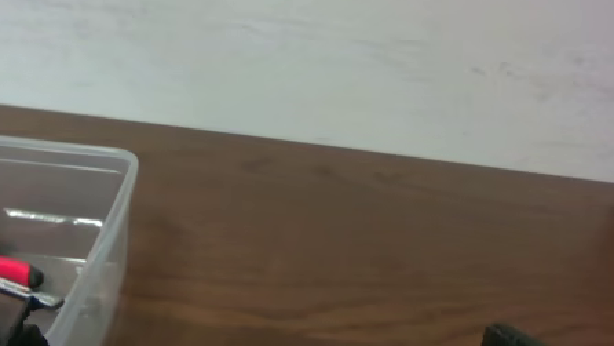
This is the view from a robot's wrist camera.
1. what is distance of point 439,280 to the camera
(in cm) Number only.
41.1
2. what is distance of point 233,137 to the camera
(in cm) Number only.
60.5
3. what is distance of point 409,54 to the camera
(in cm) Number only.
58.1
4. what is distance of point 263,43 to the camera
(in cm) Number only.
55.8
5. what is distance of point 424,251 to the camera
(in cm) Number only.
44.8
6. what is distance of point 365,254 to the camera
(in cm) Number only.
42.4
